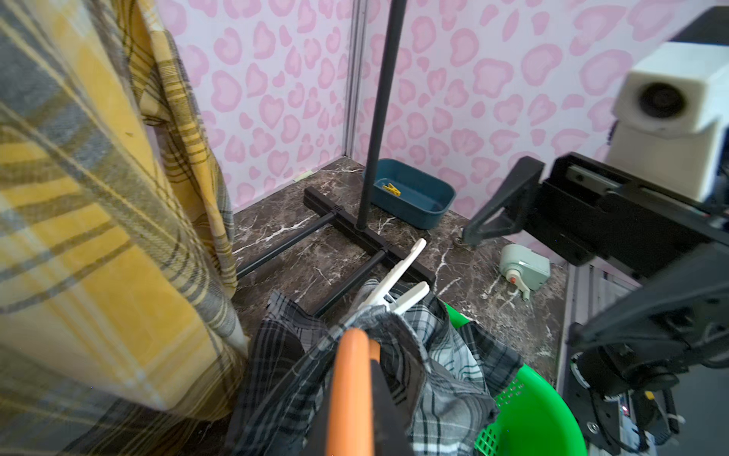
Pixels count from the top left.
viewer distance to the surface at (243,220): 0.611 m
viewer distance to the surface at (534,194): 0.208 m
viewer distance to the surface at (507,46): 0.546 m
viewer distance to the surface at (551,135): 0.571 m
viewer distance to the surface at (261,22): 0.519 m
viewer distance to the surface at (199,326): 0.145 m
